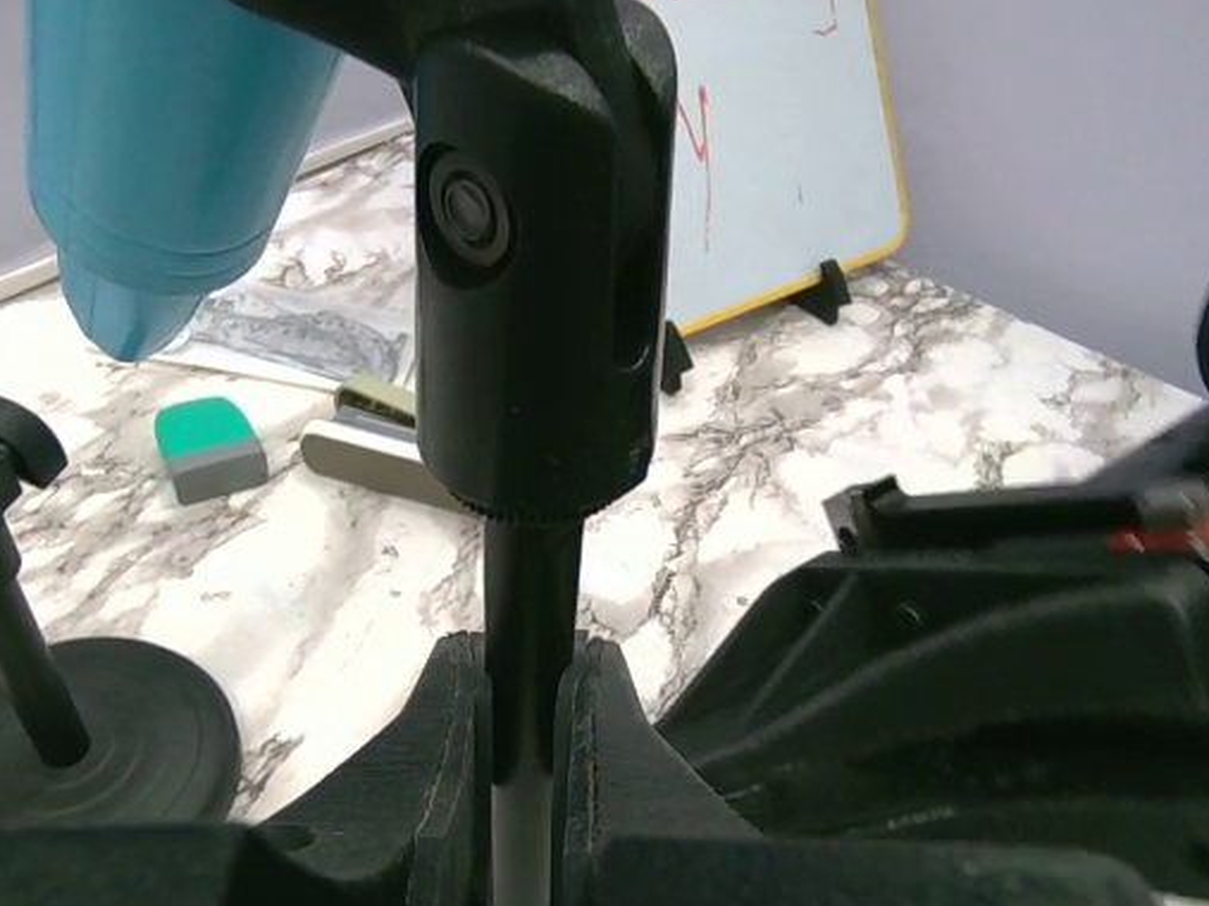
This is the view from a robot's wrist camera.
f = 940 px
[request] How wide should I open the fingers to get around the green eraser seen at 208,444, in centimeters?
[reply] ~4.2 cm
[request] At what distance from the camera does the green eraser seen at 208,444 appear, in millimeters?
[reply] ~438 mm
